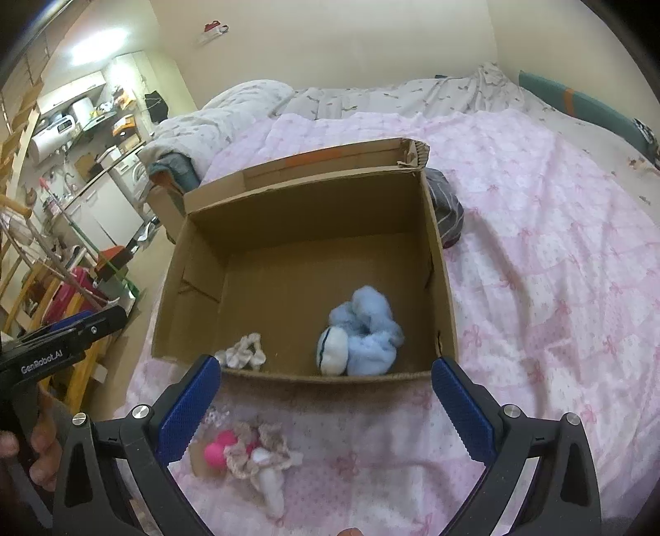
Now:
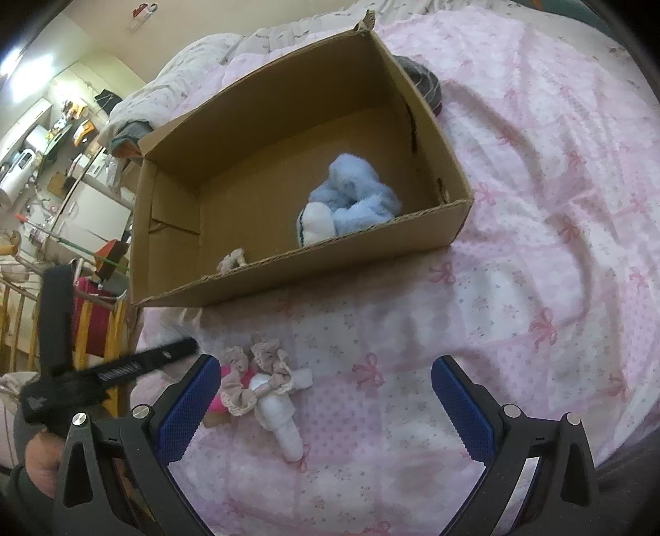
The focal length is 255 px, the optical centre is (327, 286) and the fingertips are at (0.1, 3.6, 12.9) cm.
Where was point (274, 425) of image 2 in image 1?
[267, 489]
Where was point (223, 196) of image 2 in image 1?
[249, 274]
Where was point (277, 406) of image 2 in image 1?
[273, 477]
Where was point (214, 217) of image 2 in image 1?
[237, 291]
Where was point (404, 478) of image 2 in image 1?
out of view
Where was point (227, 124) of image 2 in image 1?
[271, 216]
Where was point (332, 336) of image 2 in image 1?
[326, 432]
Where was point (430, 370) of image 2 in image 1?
[397, 470]
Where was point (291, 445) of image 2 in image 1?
[276, 506]
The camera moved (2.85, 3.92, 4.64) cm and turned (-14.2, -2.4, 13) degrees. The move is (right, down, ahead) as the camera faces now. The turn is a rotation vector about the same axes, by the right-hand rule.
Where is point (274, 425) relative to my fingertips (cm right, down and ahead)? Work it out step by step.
In image 1: (267, 489)
Lens distortion: too large to triangulate
Estimated depth ≈ 15.7 cm
Right of the camera ≈ -3.8 cm
Down from the camera ≈ 9.8 cm
From the fingertips = (right, down, depth) − fingertips = (-3.8, 9.8, 15.7) − (0.1, 3.6, 12.9) = (-3.9, 6.2, 2.8) cm
Is that point where the fingertips would close? no
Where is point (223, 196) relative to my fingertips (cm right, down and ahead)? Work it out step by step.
In image 1: (249, 274)
Lens distortion: too large to triangulate
Estimated depth ≈ 29.3 cm
Right of the camera ≈ -13.4 cm
Down from the camera ≈ -11.6 cm
From the fingertips = (right, down, depth) − fingertips = (-13.4, -11.6, 29.3) − (0.1, 3.6, 12.9) = (-13.5, -15.2, 16.4) cm
Is that point where the fingertips would close? no
